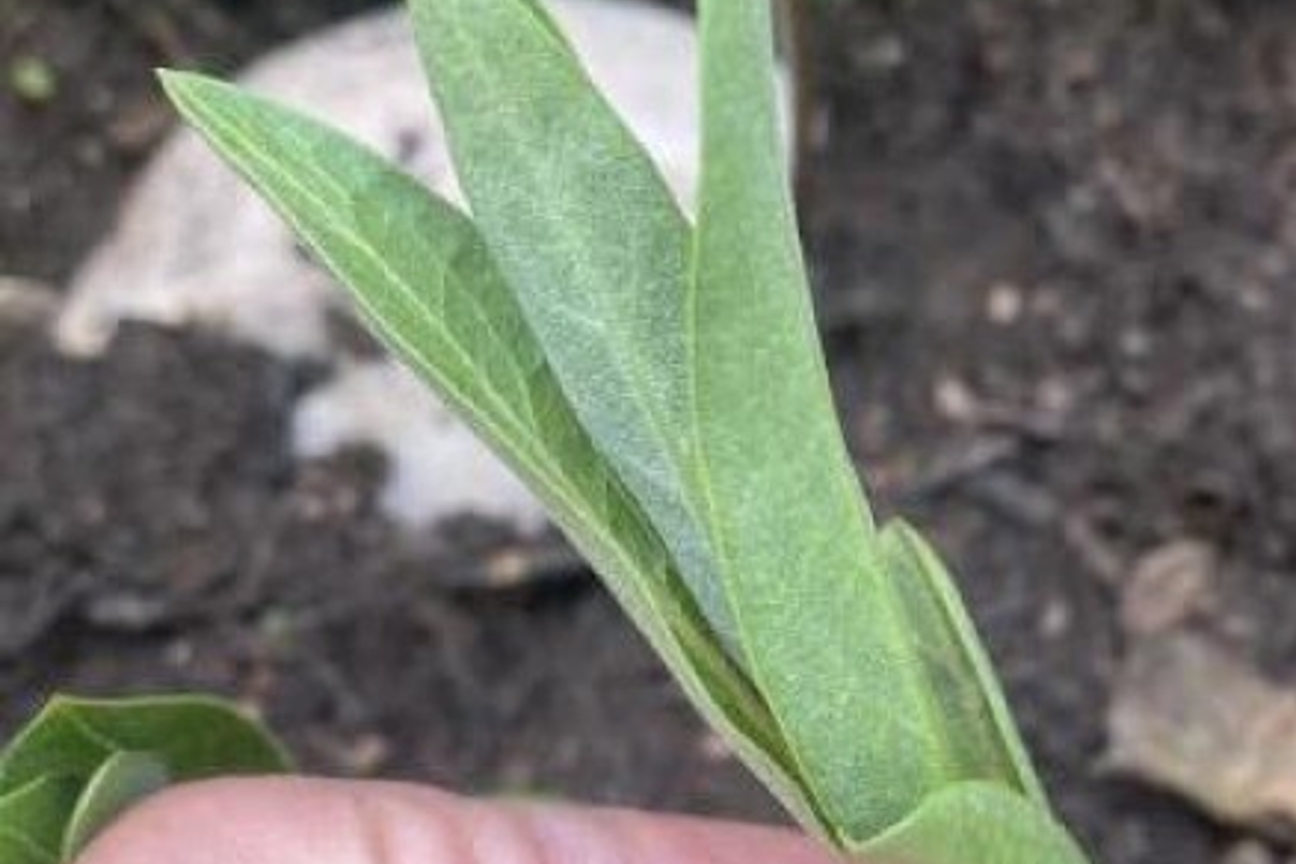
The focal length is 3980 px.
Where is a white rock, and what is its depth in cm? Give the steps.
Location: (294, 297)
Endpoints: (69, 350), (690, 25)
Apparent size = sqrt((690 - 69)^2 + (350 - 25)^2) = 701 px
True size: about 10.8 cm
Distance from the camera = focal length * true size / apparent size = 3980 * 10.8 / 701 = 61.3 cm
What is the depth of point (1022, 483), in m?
0.606
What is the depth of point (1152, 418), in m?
0.607
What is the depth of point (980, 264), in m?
0.625
